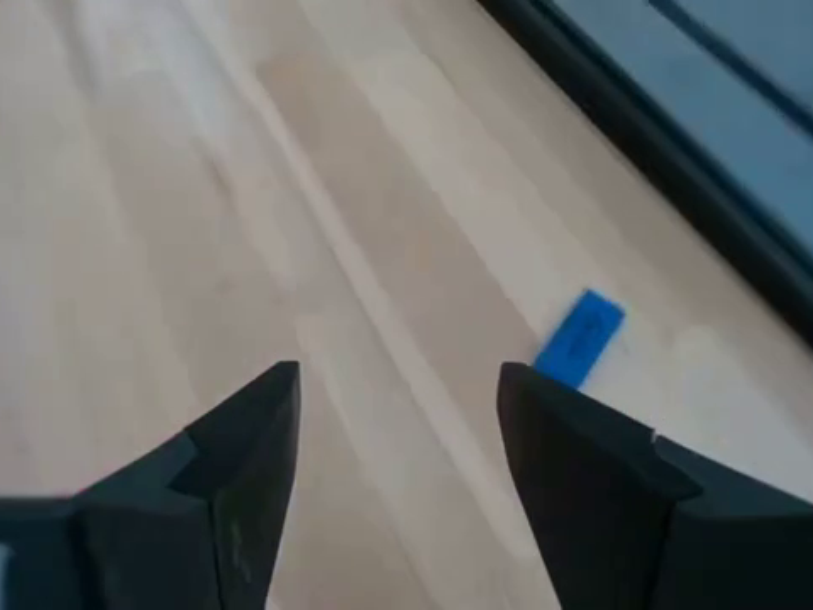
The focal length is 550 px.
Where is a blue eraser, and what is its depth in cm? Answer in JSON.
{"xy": [566, 358], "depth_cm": 23.2}
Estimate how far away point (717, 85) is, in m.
0.309
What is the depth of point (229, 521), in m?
0.065
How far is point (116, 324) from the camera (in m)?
0.247
